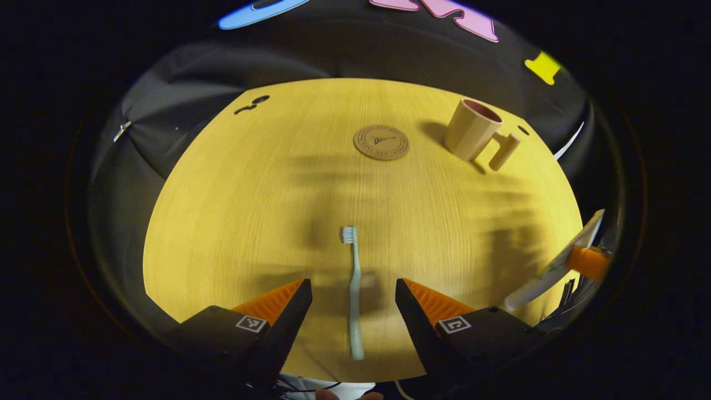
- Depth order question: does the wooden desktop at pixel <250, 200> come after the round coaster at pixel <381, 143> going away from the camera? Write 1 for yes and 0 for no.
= 0
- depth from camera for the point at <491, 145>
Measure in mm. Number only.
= 273
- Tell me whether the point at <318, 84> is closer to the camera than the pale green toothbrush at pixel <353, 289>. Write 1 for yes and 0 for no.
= 0
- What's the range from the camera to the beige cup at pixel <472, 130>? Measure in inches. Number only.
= 8
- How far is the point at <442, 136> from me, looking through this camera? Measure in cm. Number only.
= 27
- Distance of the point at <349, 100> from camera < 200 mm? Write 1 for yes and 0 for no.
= 0
